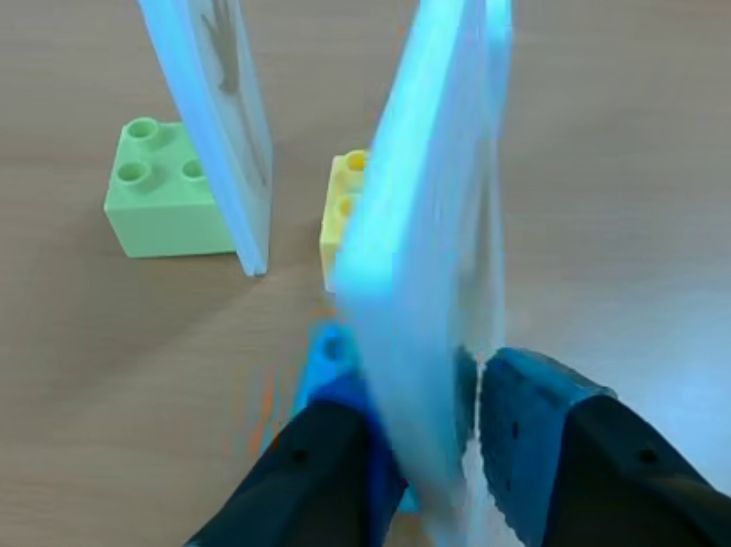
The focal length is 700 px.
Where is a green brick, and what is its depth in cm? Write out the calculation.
Location: (161, 187)
Opposite edges: (127, 125), (180, 255)
Size in pixels = √((180 - 127)² + (255 - 125)²) = 140 px
Real size ≈ 3.5 cm
Distance = focal length × real size / size in pixels = 700 × 3.5 / 140 = 17.5 cm
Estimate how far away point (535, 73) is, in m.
0.23
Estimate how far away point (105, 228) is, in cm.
19.1
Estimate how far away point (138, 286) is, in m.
0.18
